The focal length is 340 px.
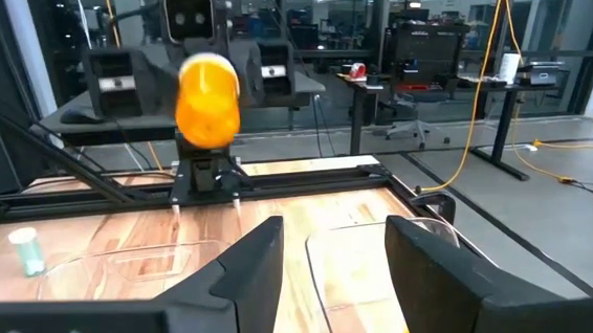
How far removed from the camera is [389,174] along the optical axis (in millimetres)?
724

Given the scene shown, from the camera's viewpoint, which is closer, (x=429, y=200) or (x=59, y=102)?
(x=429, y=200)

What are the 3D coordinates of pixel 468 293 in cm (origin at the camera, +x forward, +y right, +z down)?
(6.0, 3.1, 2.3)

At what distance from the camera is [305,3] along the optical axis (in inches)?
130.76

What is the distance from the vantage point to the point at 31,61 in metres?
2.915

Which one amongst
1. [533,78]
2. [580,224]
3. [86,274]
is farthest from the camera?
[533,78]

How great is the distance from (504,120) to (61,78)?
407.3 centimetres

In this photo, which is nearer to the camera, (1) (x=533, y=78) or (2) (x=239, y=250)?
(2) (x=239, y=250)

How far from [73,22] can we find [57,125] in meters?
2.994

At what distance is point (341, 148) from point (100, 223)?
2732 millimetres

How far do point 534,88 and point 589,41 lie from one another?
2573mm

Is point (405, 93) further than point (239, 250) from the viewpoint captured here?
Yes

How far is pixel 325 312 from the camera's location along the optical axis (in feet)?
1.306

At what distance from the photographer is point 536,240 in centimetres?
194.1

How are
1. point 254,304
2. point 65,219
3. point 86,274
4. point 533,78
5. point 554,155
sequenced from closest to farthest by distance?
1. point 254,304
2. point 86,274
3. point 65,219
4. point 533,78
5. point 554,155

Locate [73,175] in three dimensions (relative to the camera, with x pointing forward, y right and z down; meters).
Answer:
(0.579, -0.372, 0.015)

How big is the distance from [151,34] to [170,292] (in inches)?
11.70

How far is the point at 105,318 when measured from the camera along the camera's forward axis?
0.117 feet

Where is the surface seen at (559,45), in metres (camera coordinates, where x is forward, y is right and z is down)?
(3.958, 3.171, -1.458)

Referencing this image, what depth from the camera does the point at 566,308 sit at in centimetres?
4.0

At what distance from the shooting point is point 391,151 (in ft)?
10.641

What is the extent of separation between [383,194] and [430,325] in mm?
614

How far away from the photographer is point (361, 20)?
11.282 feet
